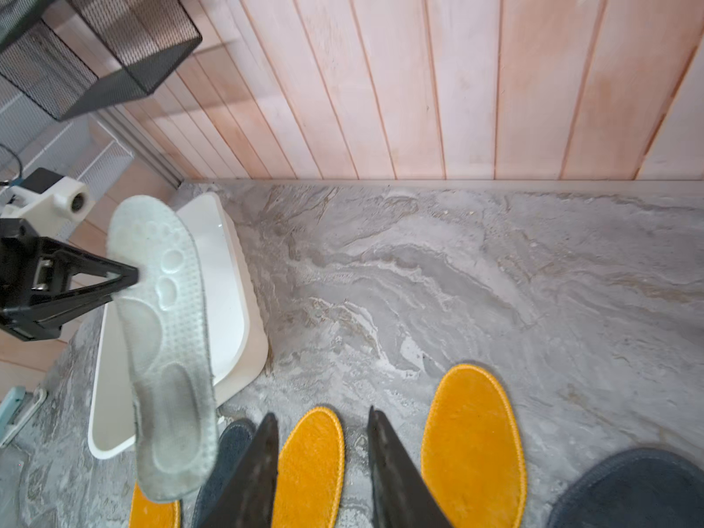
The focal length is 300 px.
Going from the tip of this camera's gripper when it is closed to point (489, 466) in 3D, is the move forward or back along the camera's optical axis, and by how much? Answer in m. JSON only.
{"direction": "forward", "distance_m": 0.162}

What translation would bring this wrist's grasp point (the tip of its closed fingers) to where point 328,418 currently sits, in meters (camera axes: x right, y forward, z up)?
(-0.019, 0.224, -0.106)

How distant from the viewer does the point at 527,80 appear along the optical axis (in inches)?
12.80

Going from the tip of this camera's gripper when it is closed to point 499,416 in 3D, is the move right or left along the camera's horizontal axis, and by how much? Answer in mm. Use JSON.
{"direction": "right", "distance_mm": 135}

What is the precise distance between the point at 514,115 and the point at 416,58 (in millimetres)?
129

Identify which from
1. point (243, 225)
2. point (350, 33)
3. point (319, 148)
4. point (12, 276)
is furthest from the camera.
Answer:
point (243, 225)

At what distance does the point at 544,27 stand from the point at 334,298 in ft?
1.110

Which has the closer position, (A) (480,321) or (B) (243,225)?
(A) (480,321)

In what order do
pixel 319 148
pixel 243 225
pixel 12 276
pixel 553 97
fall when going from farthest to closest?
pixel 243 225 > pixel 319 148 > pixel 553 97 > pixel 12 276

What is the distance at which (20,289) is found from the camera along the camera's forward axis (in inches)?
7.97

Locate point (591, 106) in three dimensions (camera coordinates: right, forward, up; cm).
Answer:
(24.2, 32.3, 15.0)

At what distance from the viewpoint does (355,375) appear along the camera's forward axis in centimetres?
34.0

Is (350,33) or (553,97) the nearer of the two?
(553,97)

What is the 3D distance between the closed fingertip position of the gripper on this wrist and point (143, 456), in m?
0.216

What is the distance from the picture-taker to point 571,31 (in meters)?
0.283

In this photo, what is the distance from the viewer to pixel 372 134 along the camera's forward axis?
1.472 ft

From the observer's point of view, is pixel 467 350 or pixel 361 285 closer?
pixel 467 350

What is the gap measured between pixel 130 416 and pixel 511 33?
618mm

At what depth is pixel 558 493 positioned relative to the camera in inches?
9.65

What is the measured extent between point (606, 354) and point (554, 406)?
61 mm

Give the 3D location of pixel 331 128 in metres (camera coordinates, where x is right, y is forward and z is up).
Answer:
(-0.035, 0.464, 0.200)

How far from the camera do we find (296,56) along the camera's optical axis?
390 mm

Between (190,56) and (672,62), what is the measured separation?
581mm

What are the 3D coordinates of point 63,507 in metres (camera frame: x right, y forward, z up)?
(-0.407, 0.383, -0.322)

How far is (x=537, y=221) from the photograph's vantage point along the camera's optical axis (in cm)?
35.7

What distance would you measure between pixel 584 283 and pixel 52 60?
0.823 metres

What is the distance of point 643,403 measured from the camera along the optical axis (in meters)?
0.255
